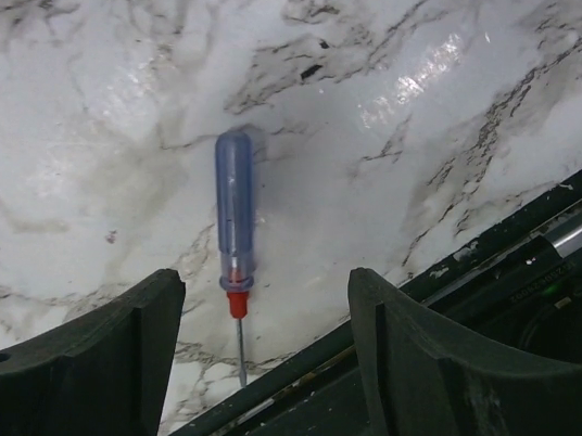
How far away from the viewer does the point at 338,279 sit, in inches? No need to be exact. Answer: Around 8 inches.
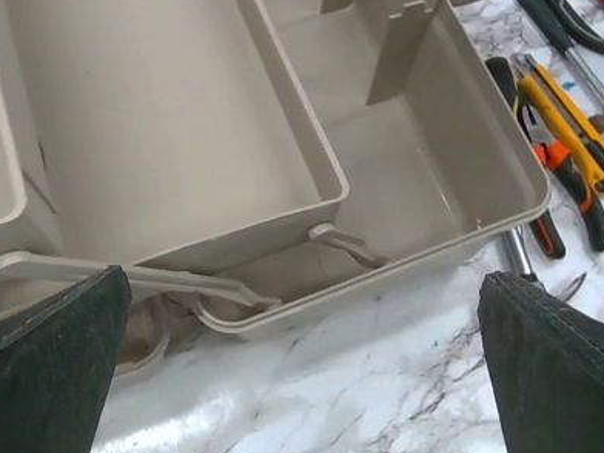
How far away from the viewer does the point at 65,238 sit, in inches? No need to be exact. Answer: Around 12 inches.
